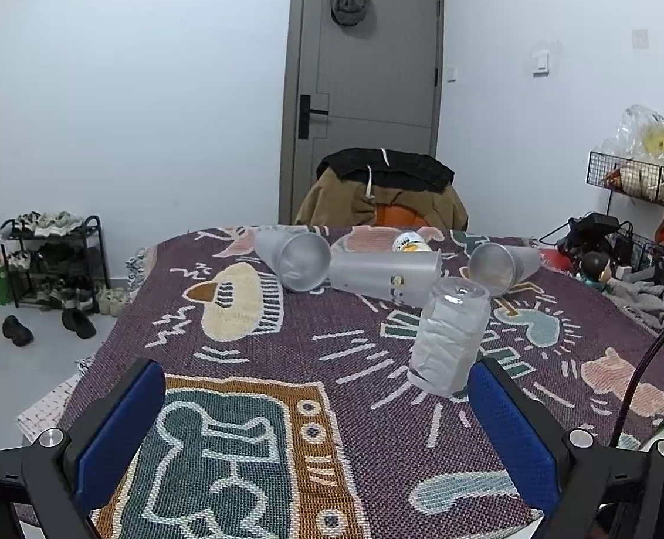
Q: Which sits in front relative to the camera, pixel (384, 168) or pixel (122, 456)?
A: pixel (122, 456)
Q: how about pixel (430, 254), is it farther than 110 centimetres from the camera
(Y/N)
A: N
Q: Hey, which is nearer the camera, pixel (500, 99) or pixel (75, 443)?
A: pixel (75, 443)
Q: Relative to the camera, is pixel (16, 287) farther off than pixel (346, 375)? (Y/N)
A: Y
